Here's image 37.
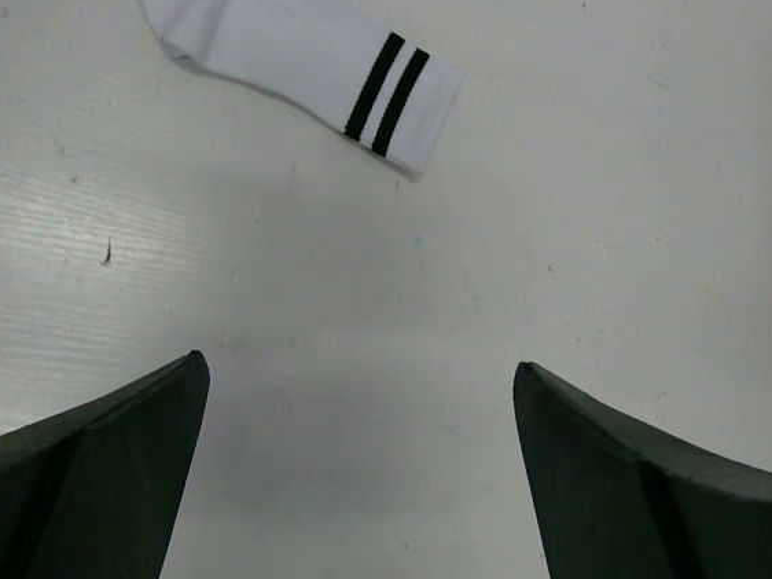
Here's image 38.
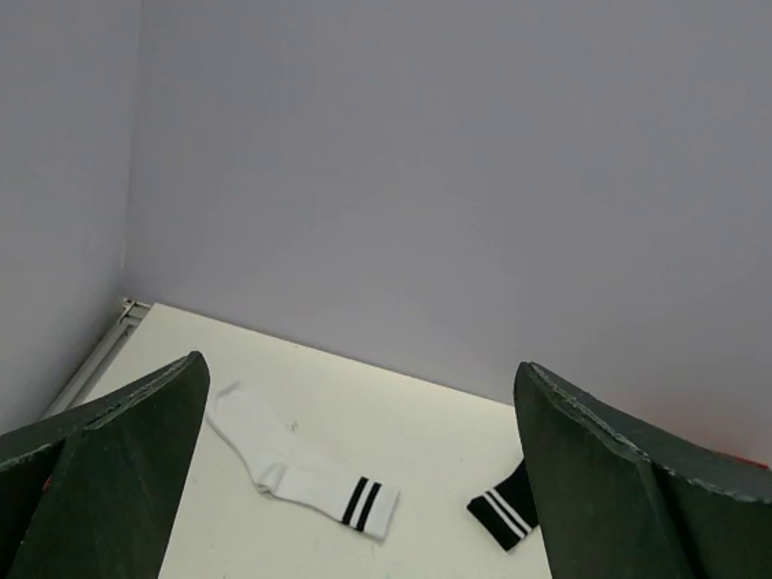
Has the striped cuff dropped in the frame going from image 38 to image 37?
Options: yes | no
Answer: no
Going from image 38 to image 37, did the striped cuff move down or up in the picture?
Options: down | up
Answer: up
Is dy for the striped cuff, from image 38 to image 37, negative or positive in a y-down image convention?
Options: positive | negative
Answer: negative
